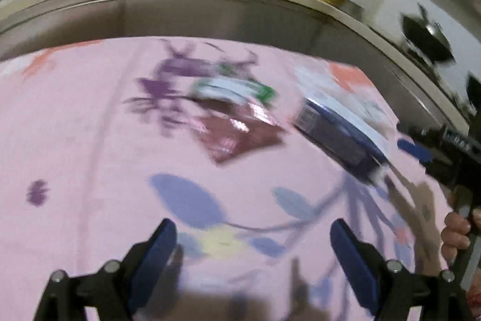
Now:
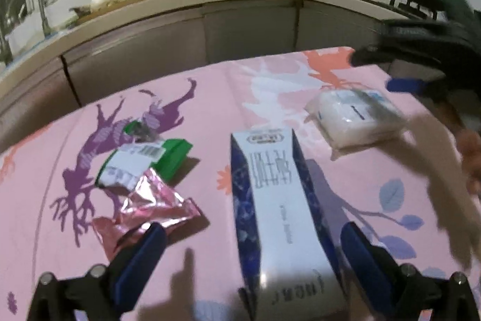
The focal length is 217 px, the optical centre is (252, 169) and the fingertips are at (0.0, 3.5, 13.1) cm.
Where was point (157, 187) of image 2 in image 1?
[263, 110]
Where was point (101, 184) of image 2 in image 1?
[196, 96]
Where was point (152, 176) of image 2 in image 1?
[258, 102]
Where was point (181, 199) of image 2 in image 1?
[278, 122]
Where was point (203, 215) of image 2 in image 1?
[281, 138]
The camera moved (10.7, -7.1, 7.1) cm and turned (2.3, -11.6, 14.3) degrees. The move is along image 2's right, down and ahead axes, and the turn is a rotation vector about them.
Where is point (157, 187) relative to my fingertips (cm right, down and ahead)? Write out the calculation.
Same point in image 1: (263, 110)
Lens distortion: small
Corrected for the turn = (263, 110) rotated by (-2.3, 11.6, -14.3) degrees = (293, 111)
Parallax in x = 293 - 157 = 136 px
Pixels from centre = 293 - 252 = 41 px
Depth = (focal length · move right - pixels from centre · move ahead) / parallax = (217 · 10.7 - 41 · 7.1) / 136 = (2321.9 - 291.1) / 136 = 2030.8 / 136 = 14.9 cm
Right of the camera ≈ -7.1 cm
Down from the camera ≈ 1.4 cm
From the fingertips = (right, down, depth) - fingertips = (-7.1, 1.4, 14.9) - (0.0, 3.5, 13.1) = (-7.1, -2.1, 1.8) cm
Would closing now pinch that exact spot? no
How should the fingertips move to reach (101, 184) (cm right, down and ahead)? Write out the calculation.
Same point in image 1: (196, 96)
Lens distortion: too large to triangulate
Depth ≈ 16.1 cm
Right of the camera ≈ -13.7 cm
Down from the camera ≈ 1.4 cm
From the fingertips = (right, down, depth) - fingertips = (-13.7, 1.4, 16.1) - (0.0, 3.5, 13.1) = (-13.7, -2.1, 3.0) cm
Would closing now pinch that exact spot? no
